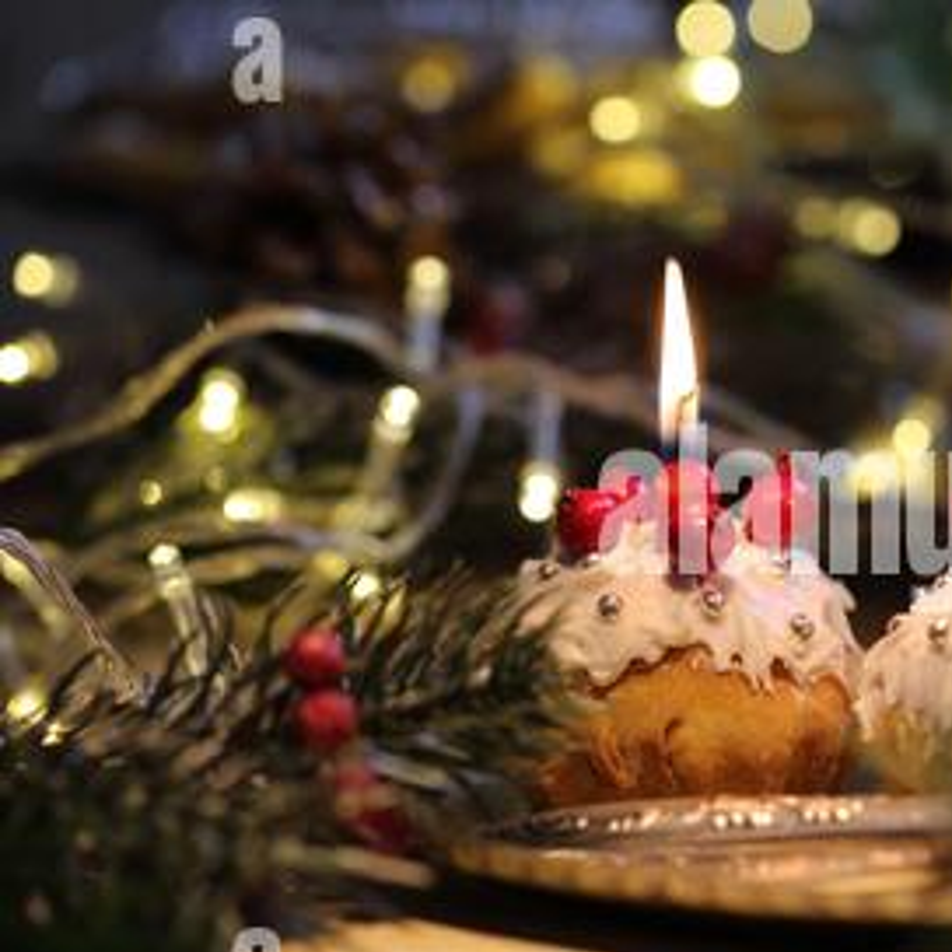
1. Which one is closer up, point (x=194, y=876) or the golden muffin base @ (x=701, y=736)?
Point (x=194, y=876)
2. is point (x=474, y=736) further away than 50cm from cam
Yes
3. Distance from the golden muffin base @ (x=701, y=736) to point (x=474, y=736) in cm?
Roughly 7.1cm
